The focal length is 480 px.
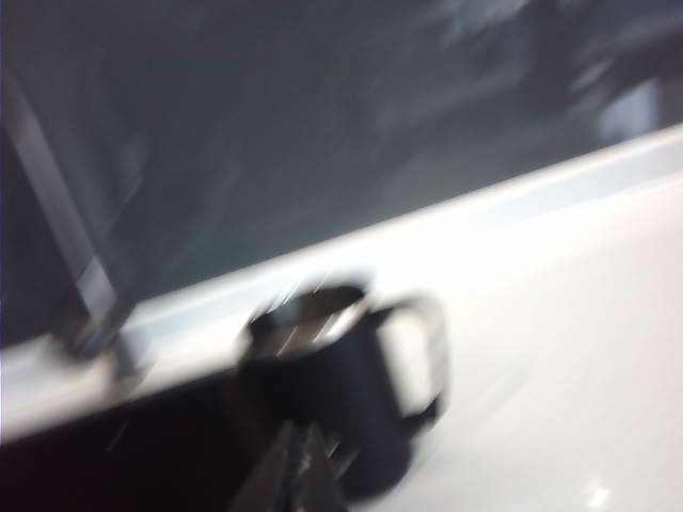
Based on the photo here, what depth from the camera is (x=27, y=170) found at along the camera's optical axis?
0.610 meters

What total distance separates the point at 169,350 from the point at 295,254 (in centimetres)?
19.5

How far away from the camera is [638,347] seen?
12.69 inches

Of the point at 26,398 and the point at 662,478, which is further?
the point at 26,398

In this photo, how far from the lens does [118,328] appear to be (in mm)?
576

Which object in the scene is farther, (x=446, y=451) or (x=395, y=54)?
(x=395, y=54)

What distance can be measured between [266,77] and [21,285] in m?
0.428

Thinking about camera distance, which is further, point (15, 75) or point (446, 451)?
point (15, 75)

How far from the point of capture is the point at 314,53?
1.885 ft

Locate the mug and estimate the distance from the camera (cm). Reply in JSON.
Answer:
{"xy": [347, 373], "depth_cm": 24.0}

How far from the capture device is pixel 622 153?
1.948ft

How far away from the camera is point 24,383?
659 mm

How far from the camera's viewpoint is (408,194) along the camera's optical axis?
0.626 m

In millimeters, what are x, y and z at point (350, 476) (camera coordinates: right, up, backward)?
(2, -114, -249)

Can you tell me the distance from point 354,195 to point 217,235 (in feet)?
0.618

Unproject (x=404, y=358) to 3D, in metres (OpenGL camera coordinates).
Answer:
(0.048, -0.087, -0.404)

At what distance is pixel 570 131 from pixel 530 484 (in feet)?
1.573

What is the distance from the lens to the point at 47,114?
1.947 feet
